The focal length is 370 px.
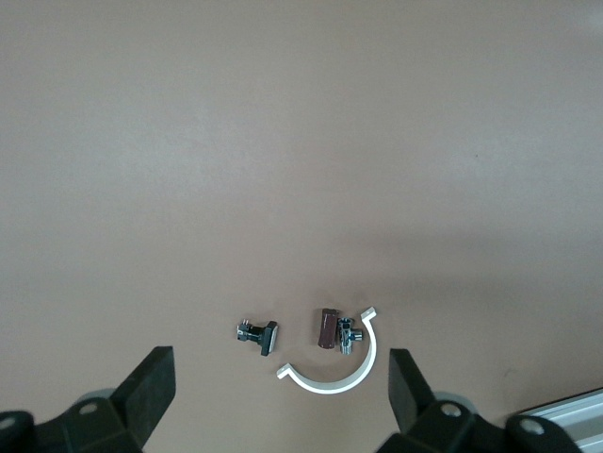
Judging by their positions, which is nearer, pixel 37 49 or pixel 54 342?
pixel 37 49

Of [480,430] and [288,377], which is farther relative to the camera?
[288,377]

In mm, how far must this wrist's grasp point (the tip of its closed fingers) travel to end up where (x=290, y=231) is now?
449

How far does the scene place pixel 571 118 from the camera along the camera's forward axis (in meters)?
0.593

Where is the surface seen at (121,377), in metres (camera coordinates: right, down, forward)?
(-0.321, 0.258, 0.634)

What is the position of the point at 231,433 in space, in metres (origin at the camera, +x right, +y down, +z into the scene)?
(-0.131, 0.362, 0.647)

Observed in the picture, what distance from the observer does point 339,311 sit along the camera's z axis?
2.050 ft

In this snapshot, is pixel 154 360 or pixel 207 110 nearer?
pixel 154 360

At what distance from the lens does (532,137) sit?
59.6 cm

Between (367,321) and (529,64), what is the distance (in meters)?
0.491

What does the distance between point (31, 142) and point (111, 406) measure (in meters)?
0.647

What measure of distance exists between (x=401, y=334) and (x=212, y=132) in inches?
18.31

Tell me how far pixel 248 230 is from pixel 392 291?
264 mm

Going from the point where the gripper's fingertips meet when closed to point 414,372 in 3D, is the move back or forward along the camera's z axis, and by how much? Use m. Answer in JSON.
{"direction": "back", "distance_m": 0.035}

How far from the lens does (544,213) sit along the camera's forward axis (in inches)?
24.02

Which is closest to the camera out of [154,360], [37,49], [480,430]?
[480,430]

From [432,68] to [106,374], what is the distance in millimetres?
753

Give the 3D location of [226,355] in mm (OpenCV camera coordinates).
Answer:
(-135, 216, 631)

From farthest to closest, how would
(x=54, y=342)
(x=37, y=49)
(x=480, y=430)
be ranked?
(x=54, y=342)
(x=37, y=49)
(x=480, y=430)

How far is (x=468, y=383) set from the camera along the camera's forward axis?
642 millimetres

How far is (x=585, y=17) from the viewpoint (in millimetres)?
576

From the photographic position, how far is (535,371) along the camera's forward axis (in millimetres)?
641

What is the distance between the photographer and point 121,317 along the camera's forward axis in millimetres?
622

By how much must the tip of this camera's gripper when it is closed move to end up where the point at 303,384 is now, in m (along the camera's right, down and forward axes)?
(0.009, 0.198, 0.452)

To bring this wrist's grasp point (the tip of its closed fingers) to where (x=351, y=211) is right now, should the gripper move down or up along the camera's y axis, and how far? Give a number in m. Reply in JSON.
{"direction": "up", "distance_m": 0.093}

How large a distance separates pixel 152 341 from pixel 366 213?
1.397ft

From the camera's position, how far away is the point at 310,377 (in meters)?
0.637
